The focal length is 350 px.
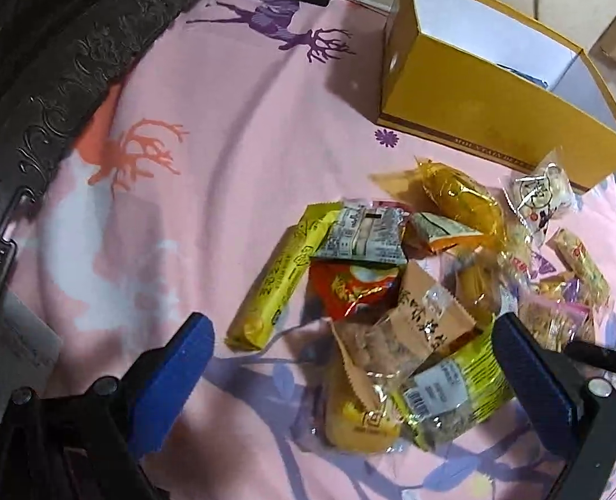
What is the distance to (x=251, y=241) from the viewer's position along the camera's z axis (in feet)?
0.909

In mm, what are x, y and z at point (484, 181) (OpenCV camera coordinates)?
(198, -76, 345)

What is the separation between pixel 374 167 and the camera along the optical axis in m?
0.327

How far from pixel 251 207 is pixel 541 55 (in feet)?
1.677

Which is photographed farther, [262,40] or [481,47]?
[481,47]

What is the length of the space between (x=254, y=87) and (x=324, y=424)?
330 millimetres

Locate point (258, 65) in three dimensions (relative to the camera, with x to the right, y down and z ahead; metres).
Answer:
(-0.063, -0.212, 0.359)

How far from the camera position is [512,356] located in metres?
0.095

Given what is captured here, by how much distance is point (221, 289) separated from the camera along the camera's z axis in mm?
257

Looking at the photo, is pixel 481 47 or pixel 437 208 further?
pixel 481 47

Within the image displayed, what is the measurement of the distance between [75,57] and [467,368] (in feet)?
1.287

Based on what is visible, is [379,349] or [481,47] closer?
[379,349]

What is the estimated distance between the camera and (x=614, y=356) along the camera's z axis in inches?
6.17

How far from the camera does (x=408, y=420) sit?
0.708 ft

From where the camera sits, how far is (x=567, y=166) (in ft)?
1.078

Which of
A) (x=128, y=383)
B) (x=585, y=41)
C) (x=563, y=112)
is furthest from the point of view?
(x=585, y=41)

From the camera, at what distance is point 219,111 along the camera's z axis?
0.324 metres

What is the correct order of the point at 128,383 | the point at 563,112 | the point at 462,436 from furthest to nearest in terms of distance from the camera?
the point at 563,112
the point at 462,436
the point at 128,383

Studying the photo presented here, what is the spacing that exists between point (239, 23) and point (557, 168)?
446 mm

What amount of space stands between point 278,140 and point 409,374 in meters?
0.236

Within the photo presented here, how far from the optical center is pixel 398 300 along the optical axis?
21.6cm

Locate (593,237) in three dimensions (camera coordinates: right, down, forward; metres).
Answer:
(0.380, -0.008, 0.345)

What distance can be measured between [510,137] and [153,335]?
38.7 centimetres
